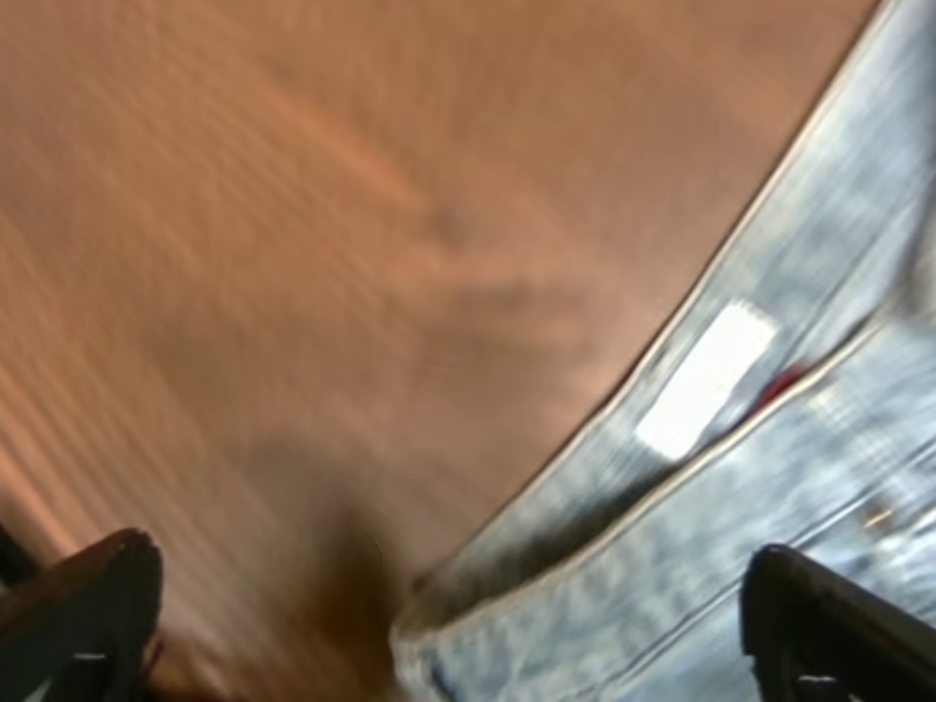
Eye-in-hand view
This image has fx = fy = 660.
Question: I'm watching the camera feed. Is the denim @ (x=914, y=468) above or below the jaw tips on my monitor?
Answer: above

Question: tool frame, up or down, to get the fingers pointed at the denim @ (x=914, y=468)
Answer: down

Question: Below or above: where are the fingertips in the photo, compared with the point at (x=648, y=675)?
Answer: above

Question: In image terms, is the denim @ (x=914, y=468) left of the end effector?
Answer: no

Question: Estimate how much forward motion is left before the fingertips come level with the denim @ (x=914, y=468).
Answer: 9.8 cm

